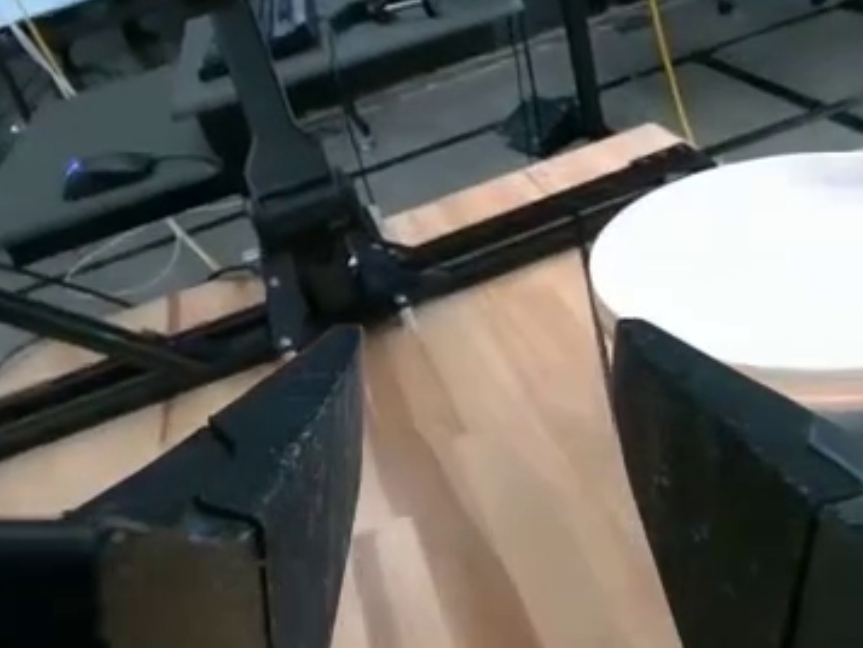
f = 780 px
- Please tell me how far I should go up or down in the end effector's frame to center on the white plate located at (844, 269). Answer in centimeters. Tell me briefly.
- It's 9.8 centimeters down in the gripper's frame.
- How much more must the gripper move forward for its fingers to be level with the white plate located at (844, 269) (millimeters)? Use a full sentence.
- The remaining forward travel before the fingers are even with the white plate located at (844, 269) is 248 millimeters.
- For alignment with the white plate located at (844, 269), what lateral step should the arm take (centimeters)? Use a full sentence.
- The TCP must translate sideways to align with the white plate located at (844, 269), by 19.5 centimeters right.
